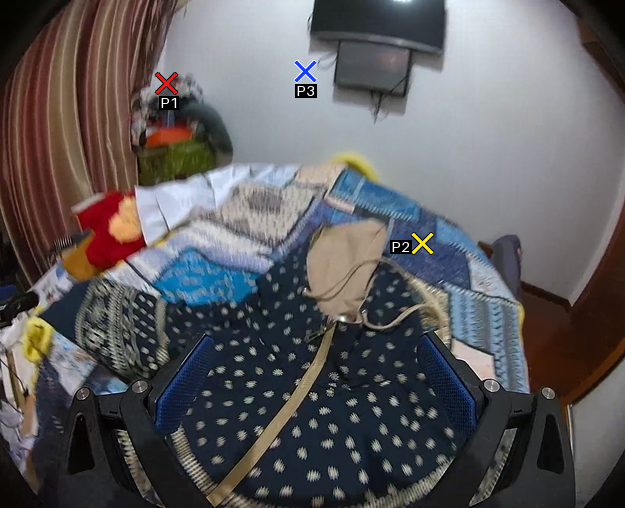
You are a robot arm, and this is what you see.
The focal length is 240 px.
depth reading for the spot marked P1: 110.7 cm.
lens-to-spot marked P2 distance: 52.6 cm.
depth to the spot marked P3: 110.0 cm.
